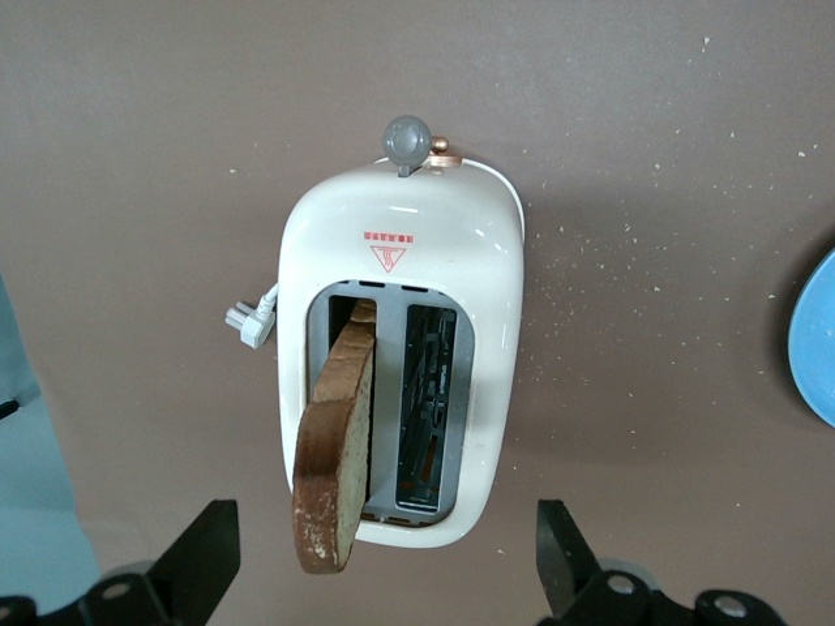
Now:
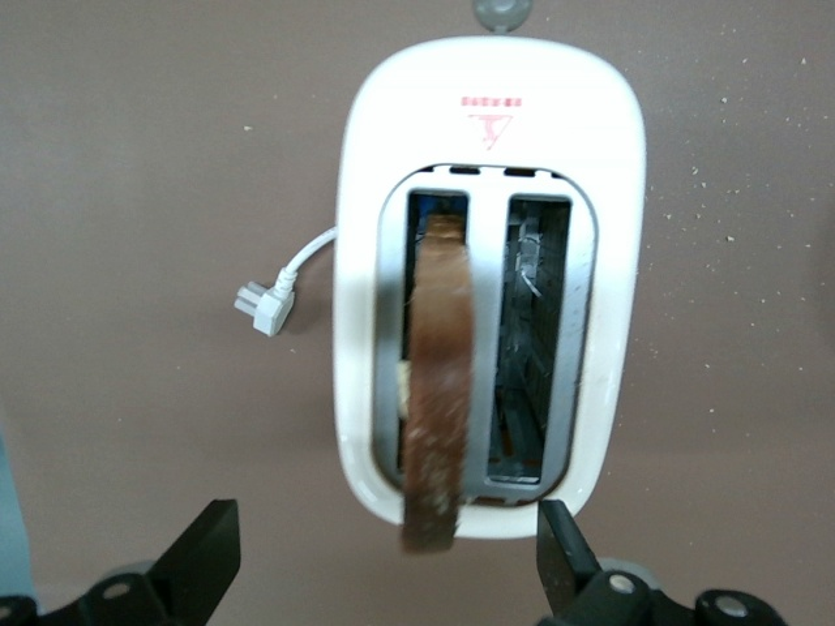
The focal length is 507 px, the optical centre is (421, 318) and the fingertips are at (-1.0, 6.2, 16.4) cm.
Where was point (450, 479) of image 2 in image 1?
[324, 539]
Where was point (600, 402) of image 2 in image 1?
[478, 461]
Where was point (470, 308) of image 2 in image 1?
[342, 424]
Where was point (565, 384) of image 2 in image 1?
[453, 444]
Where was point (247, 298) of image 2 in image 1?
[234, 317]
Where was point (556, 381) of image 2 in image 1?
[446, 441]
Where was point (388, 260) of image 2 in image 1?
[315, 344]
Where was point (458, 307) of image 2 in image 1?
[332, 426]
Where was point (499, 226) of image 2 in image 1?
[400, 325]
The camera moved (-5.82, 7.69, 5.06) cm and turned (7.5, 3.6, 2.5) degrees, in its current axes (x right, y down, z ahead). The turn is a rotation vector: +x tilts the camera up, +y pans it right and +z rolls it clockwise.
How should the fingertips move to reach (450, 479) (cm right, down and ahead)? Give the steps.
In image 1: (324, 539)
Lens distortion: small
Corrected for the turn = (324, 539) rotated by (-7.5, -3.6, -2.5) degrees = (294, 632)
Shift in x = 294 - 450 = -156 px
Pixels from centre = 294 - 421 = -127 px
Depth = (focal length * move right - pixels from centre * move ahead) / shift = (507 * (-5.82) - (-127) * 5.06) / (-156) = (-2950.74 - (-642.62)) / (-156) = -2308.12 / (-156) = 14.8 cm
Right of the camera = (x - centre x) * depth / focal length = (450 - 421) * 14.8 / 507 = 0.8 cm
Down from the camera = (y - centre y) * depth / focal length = (479 - 318) * 14.8 / 507 = 4.7 cm
From the fingertips = (right, down, depth) - fingertips = (0.8, 4.7, 14.8) - (-1.0, 6.2, 16.4) = (1.8, -1.5, -1.6) cm
Between the fingers? maybe
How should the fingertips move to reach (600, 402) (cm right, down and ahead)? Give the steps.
In image 1: (478, 461)
Lens distortion: small
Corrected for the turn = (478, 461) rotated by (-7.5, -3.6, -2.5) degrees = (456, 533)
Shift in x = 456 - 600 = -144 px
Pixels from centre = 456 - 421 = 35 px
Depth = (focal length * move right - pixels from centre * move ahead) / shift = (507 * (-5.82) - 35 * 5.06) / (-144) = (-2950.74 - 177.1) / (-144) = -3127.84 / (-144) = 21.7 cm
Right of the camera = (x - centre x) * depth / focal length = (600 - 421) * 21.7 / 507 = 7.7 cm
Down from the camera = (y - centre y) * depth / focal length = (402 - 318) * 21.7 / 507 = 3.6 cm
From the fingertips = (right, down, depth) - fingertips = (7.7, 3.6, 21.7) - (-1.0, 6.2, 16.4) = (8.7, -2.6, 5.3) cm
Between the fingers? no
